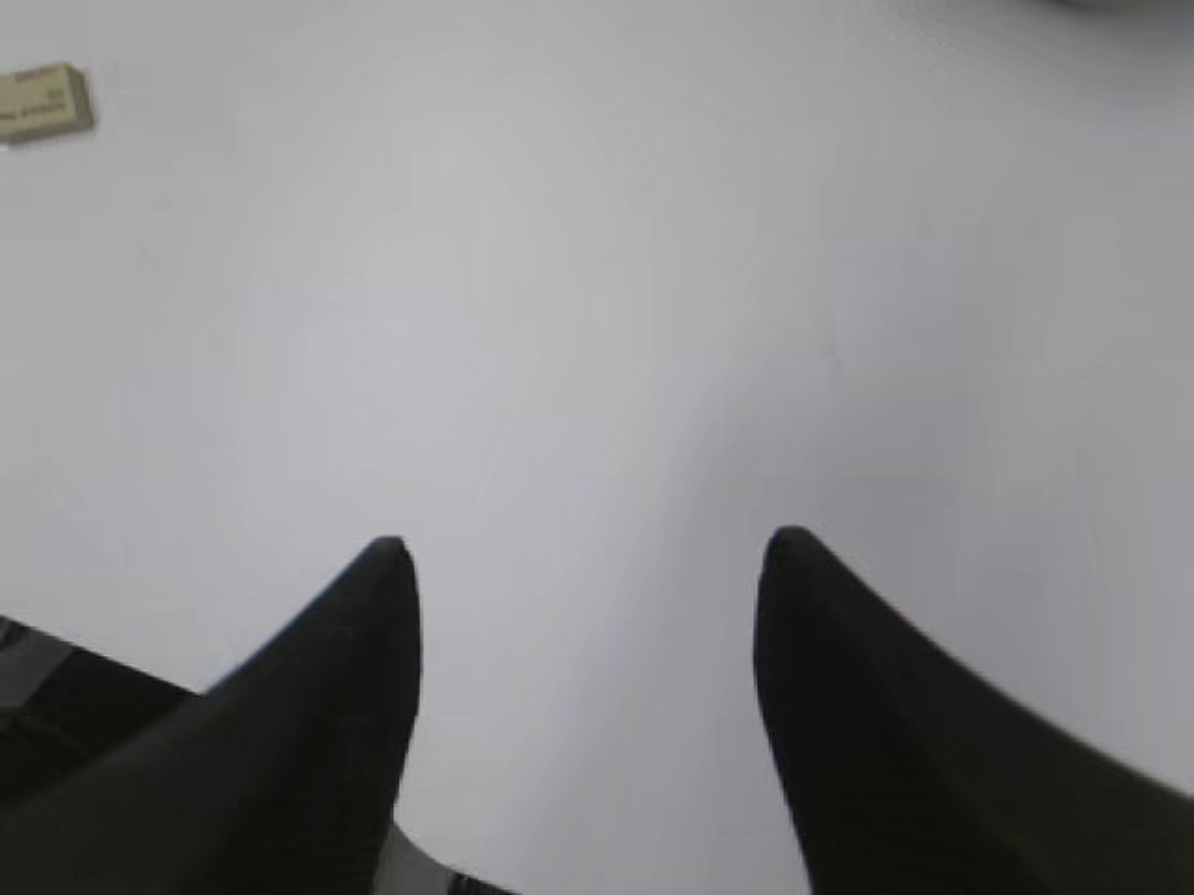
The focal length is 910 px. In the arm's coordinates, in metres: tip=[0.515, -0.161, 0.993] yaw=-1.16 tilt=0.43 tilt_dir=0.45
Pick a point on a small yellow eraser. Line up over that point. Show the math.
Small yellow eraser: pixel (43, 101)
Going straight down, the gripper lands at: (591, 484)
Error right in the picture: about -0.187 m
Error up in the picture: about 0.134 m
Picture right, in the arm's axes = (cos(yaw), sin(yaw)) = (cos(-1.16), sin(-1.16)) = (0.399, -0.917)
Picture up, in the arm's axes = (-sin(yaw), cos(yaw)) = (0.917, 0.399)
Move = error right * picture right + error up * picture up = -0.187 * (0.399, -0.917) + 0.134 * (0.917, 0.399) = (0.048, 0.225) m
New position = tip + move = (0.515, -0.161) + (0.048, 0.225) = (0.563, 0.064) m
Length of the move = sqrt(0.048^2 + 0.225^2) = 0.230 m
Lined up before the move (within 0.02 m)? 0.230 >= 0.02, so no
